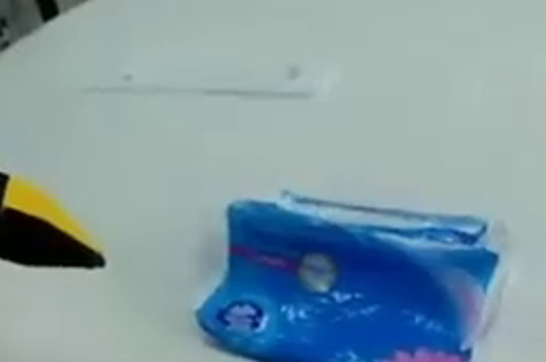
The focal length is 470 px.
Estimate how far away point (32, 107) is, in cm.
46.4
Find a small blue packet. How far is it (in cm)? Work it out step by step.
Location: (365, 299)
Edge pixels: (227, 256), (483, 319)
Size in the image = √((483 − 227)² + (319 − 256)²) = 264 px
Real size ≈ 12.5 cm
Distance from the camera = focal length × real size / size in the image = 470 × 12.5 / 264 = 22.3 cm
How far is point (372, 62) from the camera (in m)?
0.424
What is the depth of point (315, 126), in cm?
34.8
